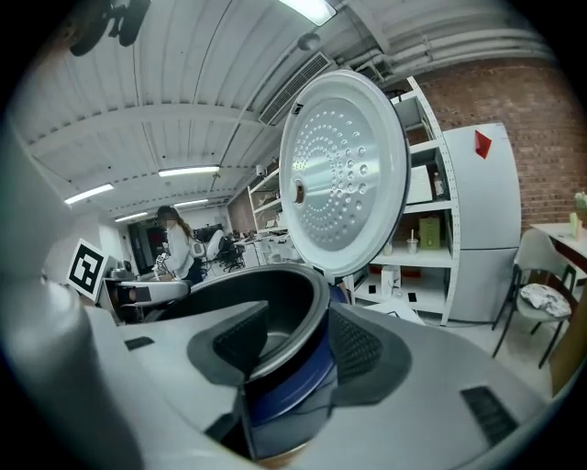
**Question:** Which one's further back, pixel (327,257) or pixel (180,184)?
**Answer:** pixel (180,184)

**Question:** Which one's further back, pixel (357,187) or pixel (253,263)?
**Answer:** pixel (253,263)

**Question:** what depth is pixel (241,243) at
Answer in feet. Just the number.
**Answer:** 12.5

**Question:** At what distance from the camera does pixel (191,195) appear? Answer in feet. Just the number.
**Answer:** 13.0

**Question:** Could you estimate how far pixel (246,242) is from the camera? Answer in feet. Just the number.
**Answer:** 11.8

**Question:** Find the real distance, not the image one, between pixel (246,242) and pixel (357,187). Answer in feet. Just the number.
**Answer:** 12.3

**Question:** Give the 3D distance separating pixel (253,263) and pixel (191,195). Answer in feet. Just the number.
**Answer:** 11.0

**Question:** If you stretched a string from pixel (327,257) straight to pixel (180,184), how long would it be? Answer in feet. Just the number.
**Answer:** 15.3

